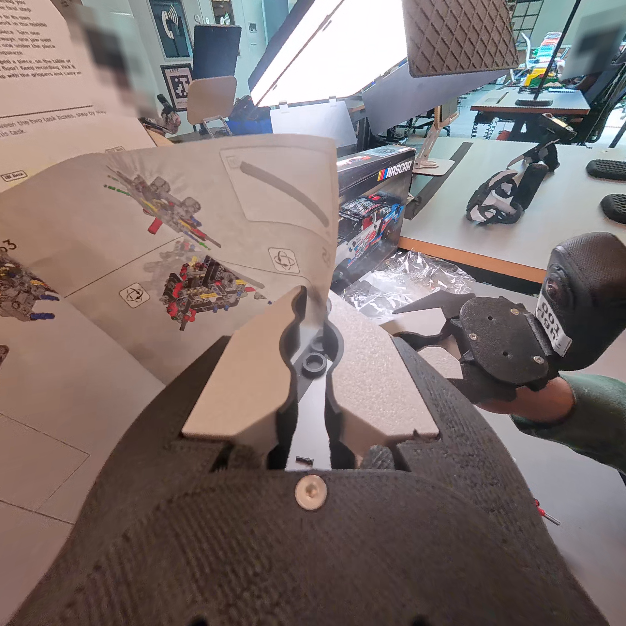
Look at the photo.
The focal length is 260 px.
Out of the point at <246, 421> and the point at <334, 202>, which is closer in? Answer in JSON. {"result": "point at <246, 421>"}
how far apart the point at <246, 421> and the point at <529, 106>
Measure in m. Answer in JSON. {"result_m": 3.05}
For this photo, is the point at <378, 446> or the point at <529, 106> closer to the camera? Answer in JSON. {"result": "point at <378, 446>"}
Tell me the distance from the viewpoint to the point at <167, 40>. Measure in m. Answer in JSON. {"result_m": 3.47}
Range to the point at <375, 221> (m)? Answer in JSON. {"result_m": 0.55}
